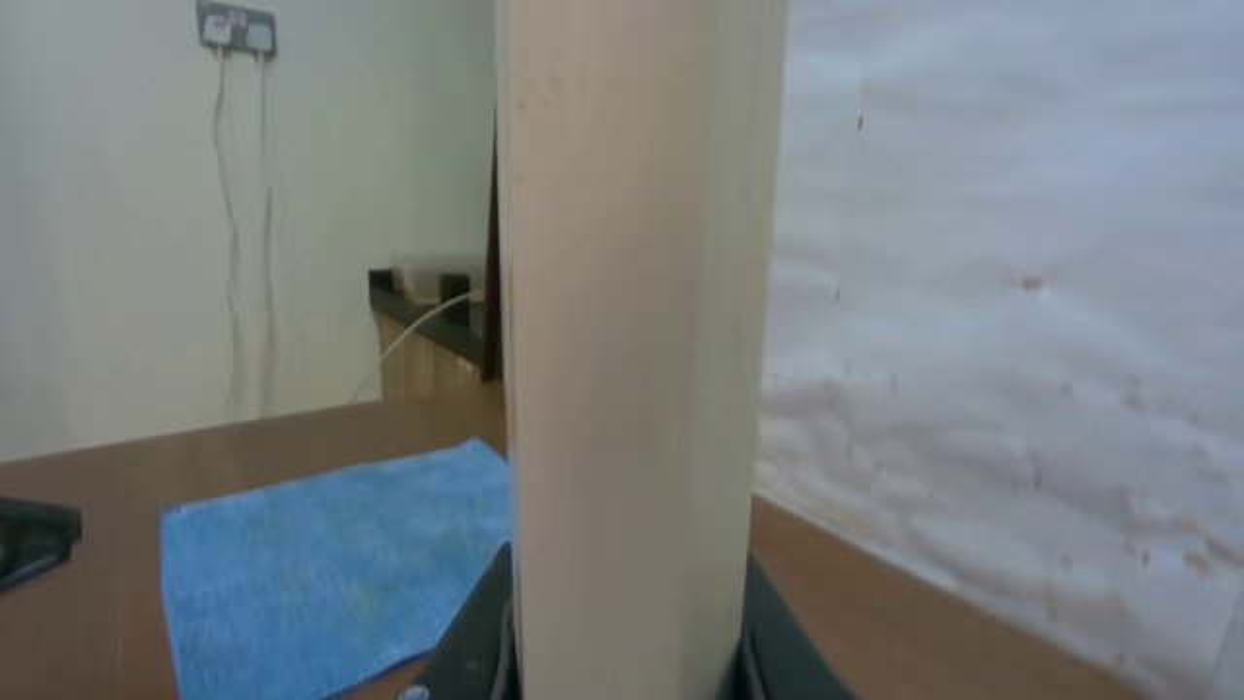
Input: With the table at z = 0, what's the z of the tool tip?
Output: The drop is 24.7 cm.
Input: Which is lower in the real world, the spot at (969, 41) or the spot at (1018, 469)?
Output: It's the spot at (1018, 469).
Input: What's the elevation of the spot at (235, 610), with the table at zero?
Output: Its height is 0.0 cm.
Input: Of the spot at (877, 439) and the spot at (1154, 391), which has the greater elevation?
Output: It's the spot at (1154, 391).
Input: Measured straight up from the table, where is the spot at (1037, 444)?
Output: Its height is 13.6 cm.
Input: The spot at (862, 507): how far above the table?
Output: Its height is 3.4 cm.
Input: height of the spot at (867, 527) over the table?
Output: Its height is 1.8 cm.
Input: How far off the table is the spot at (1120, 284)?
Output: It's 25.3 cm up.
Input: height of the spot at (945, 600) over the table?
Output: Its height is 0.0 cm.
